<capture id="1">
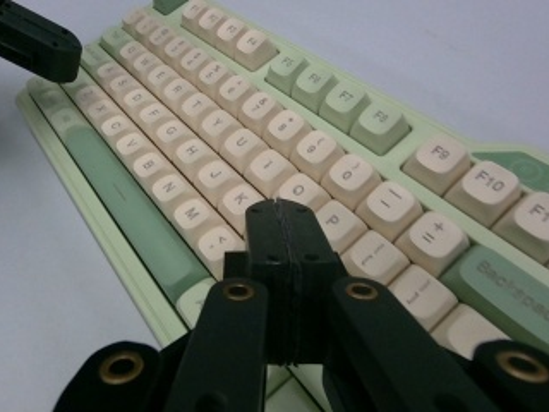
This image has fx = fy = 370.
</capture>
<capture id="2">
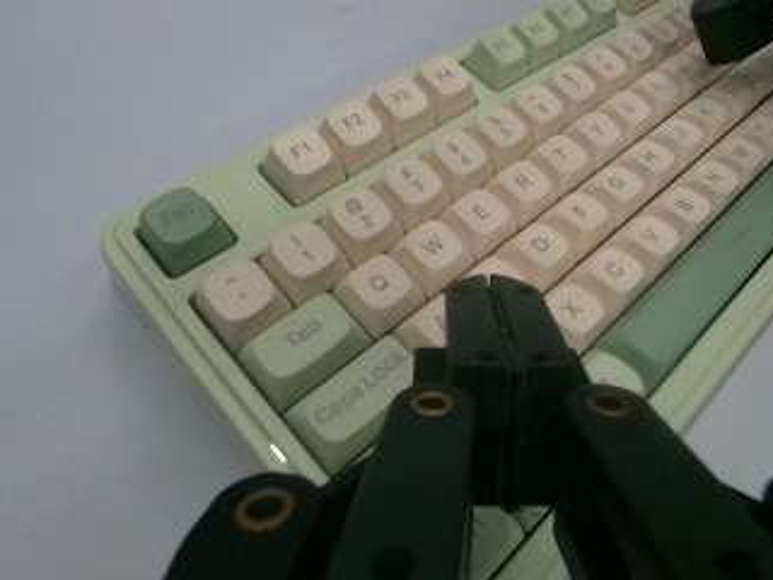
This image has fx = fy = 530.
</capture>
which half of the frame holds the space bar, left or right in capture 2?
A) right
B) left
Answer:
A) right
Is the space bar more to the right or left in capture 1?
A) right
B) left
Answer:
B) left
